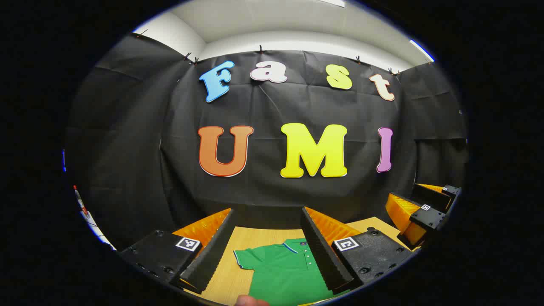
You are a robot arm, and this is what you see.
Q: Estimate depth: the point at (233, 240). Answer in a sentence.
A: The distance between the camera and the point at (233, 240) comes out to 7.4 inches.
Q: Judging by depth only, is the point at (298, 211) nearer to the viewer than the point at (340, 83)? Return a boolean.
A: True
Q: Please tell me the depth of the point at (253, 81) as seen from the camera. Answer in a sentence.
A: The scene depth at the point at (253, 81) is 10.3 inches.
